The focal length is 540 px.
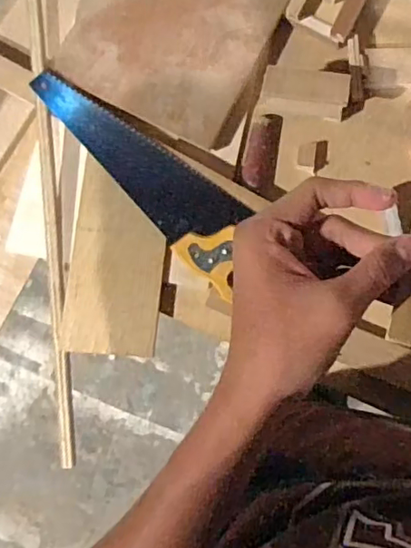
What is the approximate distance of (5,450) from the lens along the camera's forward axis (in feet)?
5.36

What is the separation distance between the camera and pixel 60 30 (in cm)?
72.7

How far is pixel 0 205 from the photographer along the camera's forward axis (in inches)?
29.87

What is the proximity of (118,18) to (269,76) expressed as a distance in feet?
0.74

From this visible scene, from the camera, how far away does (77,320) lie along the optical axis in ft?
2.36

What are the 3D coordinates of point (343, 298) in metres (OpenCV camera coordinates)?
(0.071, 0.011, 0.275)

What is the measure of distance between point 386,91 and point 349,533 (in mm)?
520

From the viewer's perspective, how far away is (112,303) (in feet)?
2.34

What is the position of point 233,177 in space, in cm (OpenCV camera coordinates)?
(3.9, -12.8, 69.4)

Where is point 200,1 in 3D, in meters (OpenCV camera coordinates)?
(-0.009, -0.362, 0.675)

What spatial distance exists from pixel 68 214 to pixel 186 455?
47.9 cm

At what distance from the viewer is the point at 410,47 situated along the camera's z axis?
65.7 centimetres

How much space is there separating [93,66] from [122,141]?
0.11 meters

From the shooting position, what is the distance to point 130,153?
68.7 centimetres

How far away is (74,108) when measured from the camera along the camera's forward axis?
69.1 centimetres

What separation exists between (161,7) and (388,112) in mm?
333

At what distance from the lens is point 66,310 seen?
0.72 meters

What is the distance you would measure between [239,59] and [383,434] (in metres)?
0.48
